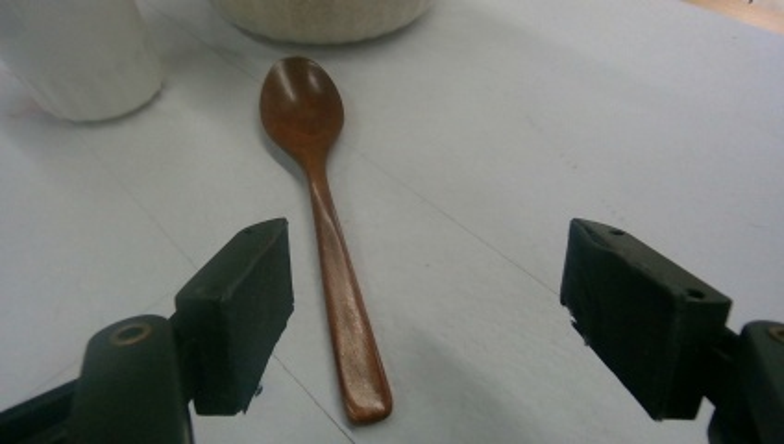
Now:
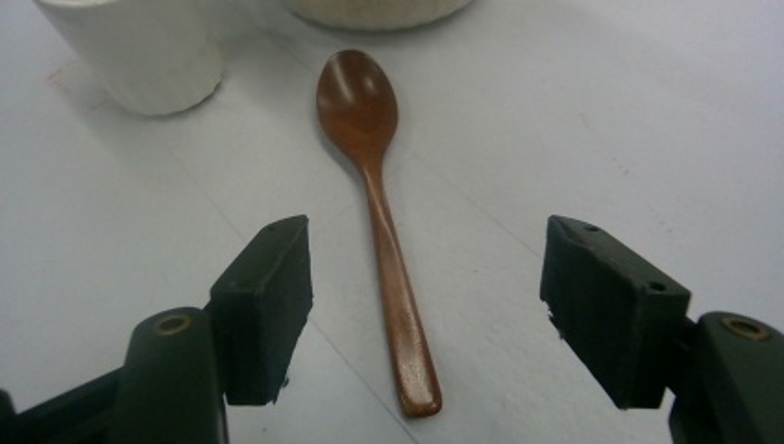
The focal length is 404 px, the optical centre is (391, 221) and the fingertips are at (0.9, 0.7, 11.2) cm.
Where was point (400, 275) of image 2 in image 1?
[344, 271]
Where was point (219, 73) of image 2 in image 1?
[158, 81]
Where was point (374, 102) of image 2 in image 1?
[320, 106]
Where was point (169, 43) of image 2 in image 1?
[98, 41]
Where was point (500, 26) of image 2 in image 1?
[444, 42]
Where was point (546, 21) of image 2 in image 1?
[488, 37]
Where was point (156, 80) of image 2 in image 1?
[84, 81]
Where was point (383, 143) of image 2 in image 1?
[329, 144]
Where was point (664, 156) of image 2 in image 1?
[609, 152]
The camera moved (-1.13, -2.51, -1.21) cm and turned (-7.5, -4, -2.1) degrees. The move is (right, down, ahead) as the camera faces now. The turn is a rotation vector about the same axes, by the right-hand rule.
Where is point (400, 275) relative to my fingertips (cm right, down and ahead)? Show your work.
Match in image 1: (344, 271)
Lens distortion: small
With the camera's turn undone = (344, 271) rotated by (7.5, 4, 2.1) degrees = (372, 217)
Parallax in y = 217 - 275 = -58 px
Pixels from centre = 217 - 221 = -4 px
Depth = (focal length · move down - pixels from centre · move ahead) / parallax = (404 · (-2.51) - (-4) · (-1.21)) / (-58) = (-1014.04 - 4.84) / (-58) = -1018.88 / (-58) = 17.6 cm
Right of the camera = (x - centre x) · depth / focal length = (400 - 391) · 17.6 / 404 = 0.4 cm
Down from the camera = (y - centre y) · depth / focal length = (275 - 221) · 17.6 / 404 = 2.4 cm
Offset = (right, down, depth) - fingertips = (0.4, 2.4, 17.6) - (0.9, 0.7, 11.2) = (-0.5, 1.7, 6.4) cm
Would closing now pinch that exact spot? no
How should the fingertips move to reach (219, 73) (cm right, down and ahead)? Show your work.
Match in image 1: (158, 81)
Lens distortion: small
With the camera's turn undone = (158, 81) rotated by (7.5, 4, 2.1) degrees = (189, 17)
Parallax in y = 17 - 73 = -56 px
Pixels from centre = 17 - 221 = -204 px
Depth = (focal length · move down - pixels from centre · move ahead) / parallax = (404 · (-2.51) - (-204) · (-1.21)) / (-56) = (-1014.04 - 246.84) / (-56) = -1260.88 / (-56) = 22.5 cm
Right of the camera = (x - centre x) · depth / focal length = (219 - 391) · 22.5 / 404 = -9.6 cm
Down from the camera = (y - centre y) · depth / focal length = (73 - 221) · 22.5 / 404 = -8.2 cm
Offset = (right, down, depth) - fingertips = (-9.6, -8.2, 22.5) - (0.9, 0.7, 11.2) = (-10.5, -8.9, 11.3) cm
Would closing now pinch that exact spot? no
